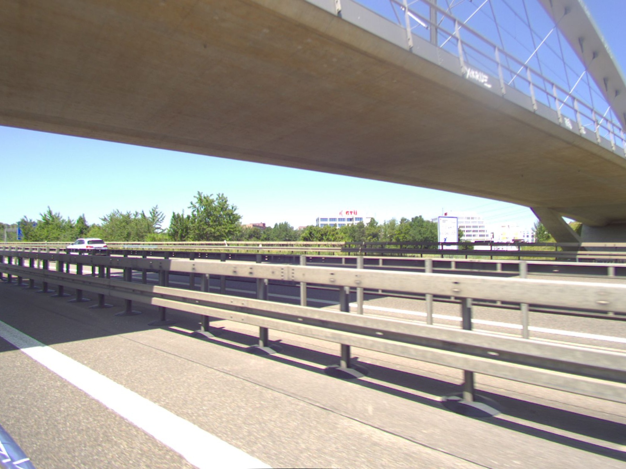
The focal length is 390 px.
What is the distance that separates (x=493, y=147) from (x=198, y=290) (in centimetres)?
1368

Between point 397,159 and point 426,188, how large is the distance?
9.91 metres

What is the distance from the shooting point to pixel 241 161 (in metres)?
19.0

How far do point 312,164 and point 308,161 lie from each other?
1.81 feet

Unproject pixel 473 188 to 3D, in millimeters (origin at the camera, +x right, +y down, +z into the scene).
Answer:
(11771, -3311, 29185)

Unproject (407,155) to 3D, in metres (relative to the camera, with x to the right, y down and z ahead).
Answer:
(4.44, -3.64, 18.59)

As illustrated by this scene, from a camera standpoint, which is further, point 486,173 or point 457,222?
point 457,222

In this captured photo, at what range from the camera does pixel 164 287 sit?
42.2ft

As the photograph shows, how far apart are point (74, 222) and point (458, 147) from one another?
79.2 m

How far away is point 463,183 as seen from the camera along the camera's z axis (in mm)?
27014

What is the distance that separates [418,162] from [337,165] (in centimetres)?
417

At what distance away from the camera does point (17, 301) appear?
9.42 meters

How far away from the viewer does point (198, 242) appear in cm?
4331

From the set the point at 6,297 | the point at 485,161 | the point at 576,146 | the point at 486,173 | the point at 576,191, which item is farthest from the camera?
the point at 576,191

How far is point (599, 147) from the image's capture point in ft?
59.4

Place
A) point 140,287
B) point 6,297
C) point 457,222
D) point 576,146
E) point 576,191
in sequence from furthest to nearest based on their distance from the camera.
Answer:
point 457,222, point 576,191, point 576,146, point 140,287, point 6,297

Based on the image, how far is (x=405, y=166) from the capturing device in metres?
21.1

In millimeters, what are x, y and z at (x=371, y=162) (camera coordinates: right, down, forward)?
(2967, -3564, 19989)

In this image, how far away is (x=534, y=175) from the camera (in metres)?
24.4

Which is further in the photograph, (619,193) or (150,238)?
(150,238)

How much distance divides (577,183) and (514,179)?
190 inches

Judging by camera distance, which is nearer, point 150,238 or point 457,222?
point 457,222

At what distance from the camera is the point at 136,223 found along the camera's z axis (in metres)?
51.9
